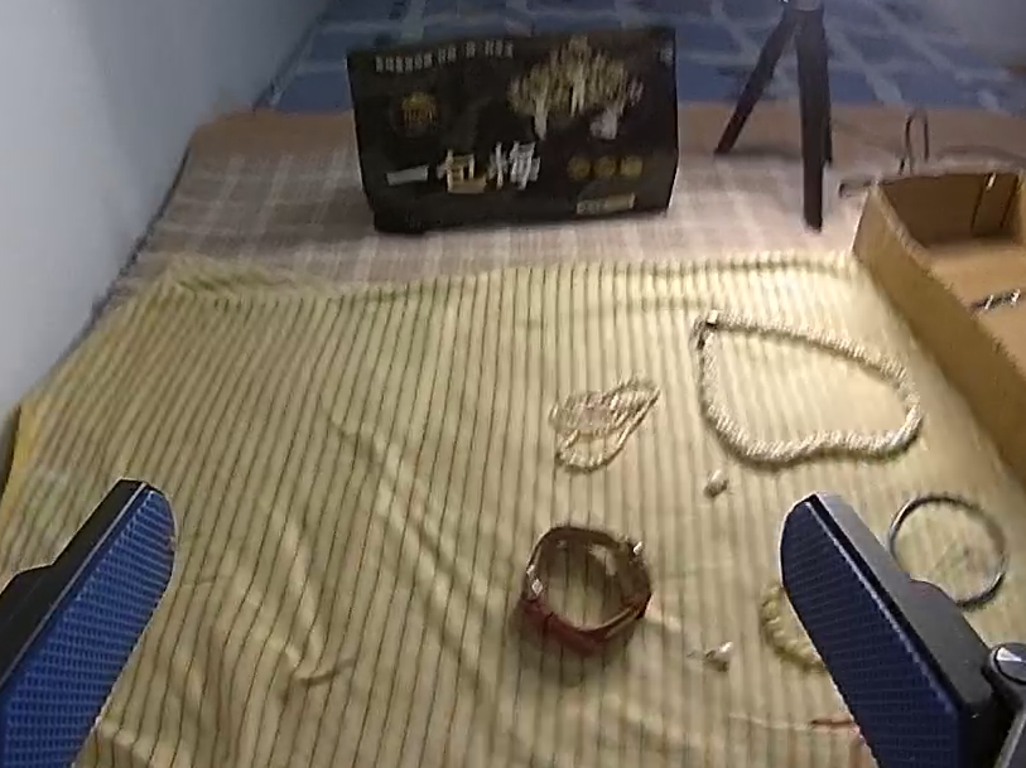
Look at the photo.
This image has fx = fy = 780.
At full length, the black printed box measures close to 233 mm.
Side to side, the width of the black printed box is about 136 mm.
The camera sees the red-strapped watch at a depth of 359 mm.
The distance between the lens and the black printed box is 551 mm.
